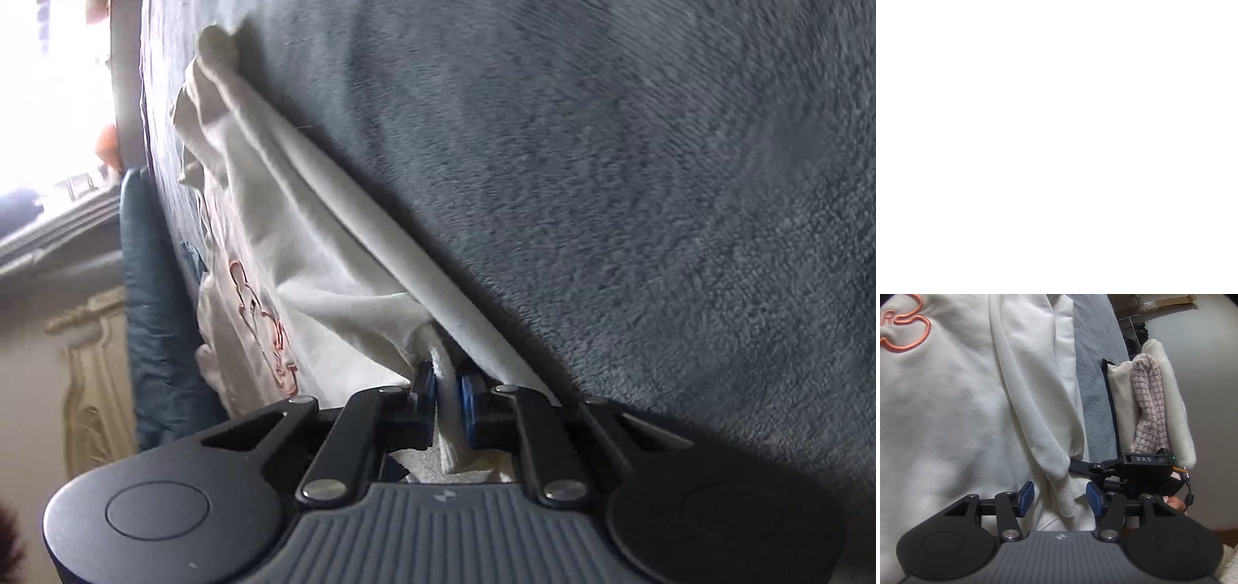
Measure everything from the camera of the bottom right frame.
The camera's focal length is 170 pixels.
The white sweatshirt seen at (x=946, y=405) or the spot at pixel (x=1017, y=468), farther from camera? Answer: I'd go with the spot at pixel (x=1017, y=468).
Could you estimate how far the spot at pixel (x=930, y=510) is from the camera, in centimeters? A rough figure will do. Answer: Depth: 8cm.
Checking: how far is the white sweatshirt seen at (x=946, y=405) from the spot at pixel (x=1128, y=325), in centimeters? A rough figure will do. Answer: Close to 179cm.
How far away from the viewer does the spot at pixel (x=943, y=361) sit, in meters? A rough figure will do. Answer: Around 0.09m.
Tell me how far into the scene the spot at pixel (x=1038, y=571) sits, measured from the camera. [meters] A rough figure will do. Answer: It's 0.04m away.
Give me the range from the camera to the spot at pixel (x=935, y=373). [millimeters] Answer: 90mm or so.
